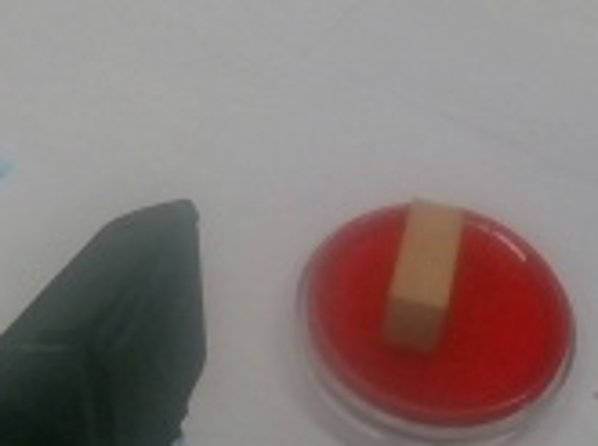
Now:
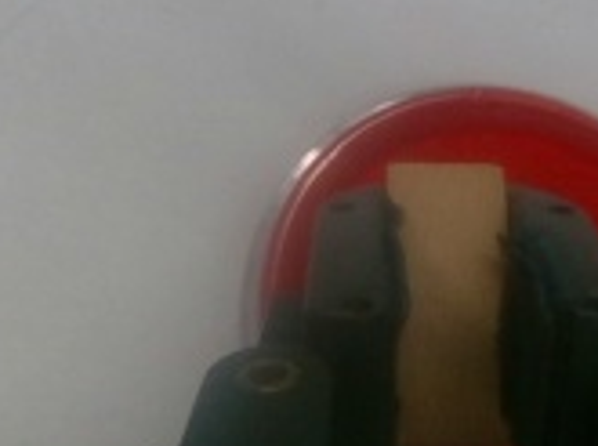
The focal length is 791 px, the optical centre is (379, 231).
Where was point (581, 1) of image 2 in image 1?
[475, 166]
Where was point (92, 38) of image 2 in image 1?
[200, 194]
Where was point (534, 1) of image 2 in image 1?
[448, 167]
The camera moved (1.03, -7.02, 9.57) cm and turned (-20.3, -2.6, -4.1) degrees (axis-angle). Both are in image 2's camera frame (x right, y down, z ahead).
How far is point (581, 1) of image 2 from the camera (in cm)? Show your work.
Same point in image 1: (475, 166)
Lens distortion: small
Without the rotation = (475, 166) rotated by (20.3, 2.6, 4.1) degrees = (539, -130)
Disparity in y = -130 − 1 = -131 px
Pixels from centre = -130 − 231 = -361 px
Depth = (focal length × move down − pixels from centre × move ahead) / disparity = (791 × (-7.02) − (-361) × 9.57) / (-131) = (-5552.82 − (-3454.77)) / (-131) = -2098.05 / (-131) = 16.0 cm
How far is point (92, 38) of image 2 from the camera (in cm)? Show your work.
Same point in image 1: (200, 194)
Lens distortion: small
Without the rotation = (200, 194) rotated by (20.3, 2.6, 4.1) degrees = (238, -115)
Disparity in y = -115 − 38 = -153 px
Pixels from centre = -115 − 231 = -346 px
Depth = (focal length × move down − pixels from centre × move ahead) / disparity = (791 × (-7.02) − (-346) × 9.57) / (-153) = (-5552.82 − (-3311.22)) / (-153) = -2241.6 / (-153) = 14.7 cm
